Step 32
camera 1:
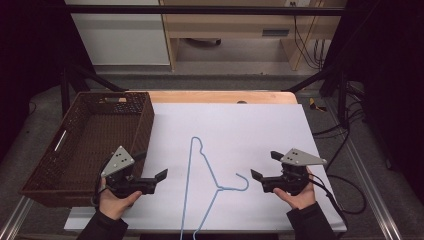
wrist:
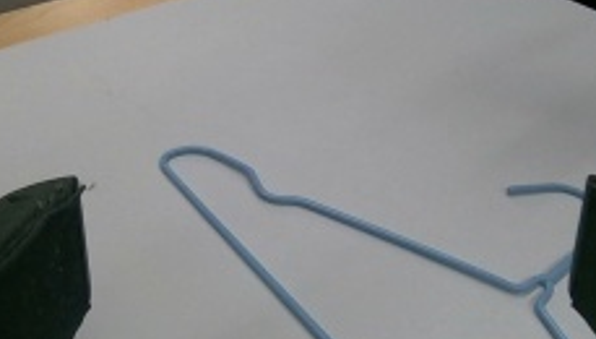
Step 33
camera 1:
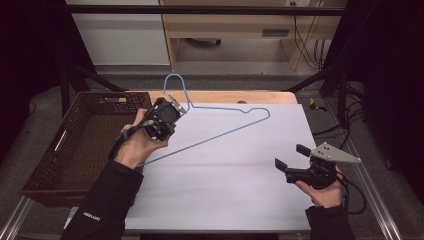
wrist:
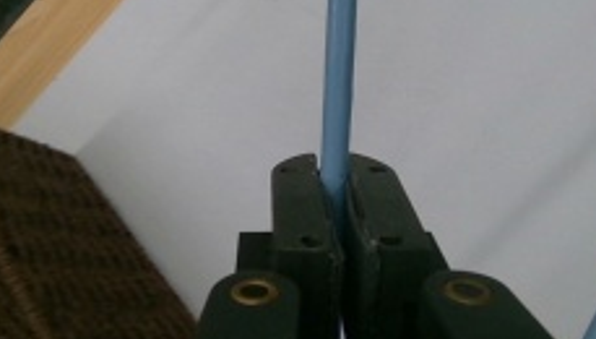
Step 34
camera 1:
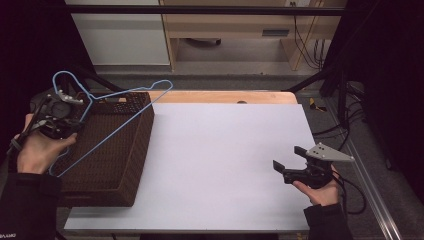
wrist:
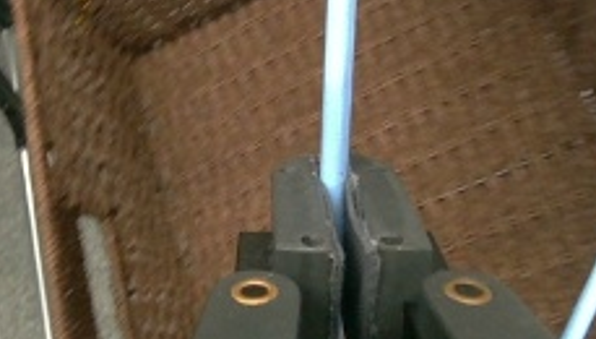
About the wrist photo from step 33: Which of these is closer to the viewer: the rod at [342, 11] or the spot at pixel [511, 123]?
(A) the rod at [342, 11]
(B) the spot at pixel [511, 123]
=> (A) the rod at [342, 11]
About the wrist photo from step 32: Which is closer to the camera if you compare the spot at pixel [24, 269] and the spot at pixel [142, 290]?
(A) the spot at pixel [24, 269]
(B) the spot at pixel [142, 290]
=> (A) the spot at pixel [24, 269]
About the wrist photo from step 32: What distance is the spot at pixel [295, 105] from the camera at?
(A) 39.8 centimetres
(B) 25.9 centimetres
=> (A) 39.8 centimetres
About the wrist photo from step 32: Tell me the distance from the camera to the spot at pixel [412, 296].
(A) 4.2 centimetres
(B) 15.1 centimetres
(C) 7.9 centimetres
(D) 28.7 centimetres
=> (D) 28.7 centimetres
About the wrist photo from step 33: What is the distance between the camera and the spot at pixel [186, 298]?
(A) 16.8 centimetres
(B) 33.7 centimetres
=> (B) 33.7 centimetres
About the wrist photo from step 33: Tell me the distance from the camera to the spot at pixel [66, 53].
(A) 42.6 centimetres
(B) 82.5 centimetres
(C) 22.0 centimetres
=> (A) 42.6 centimetres
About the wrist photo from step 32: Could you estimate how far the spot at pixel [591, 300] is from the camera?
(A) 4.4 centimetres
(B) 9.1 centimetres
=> (B) 9.1 centimetres
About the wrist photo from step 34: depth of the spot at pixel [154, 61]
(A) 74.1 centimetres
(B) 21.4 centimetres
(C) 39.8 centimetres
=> (C) 39.8 centimetres
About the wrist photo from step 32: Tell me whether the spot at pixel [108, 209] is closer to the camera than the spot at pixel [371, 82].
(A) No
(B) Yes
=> (B) Yes
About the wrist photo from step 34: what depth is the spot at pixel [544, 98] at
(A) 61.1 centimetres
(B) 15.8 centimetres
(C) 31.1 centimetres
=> (C) 31.1 centimetres
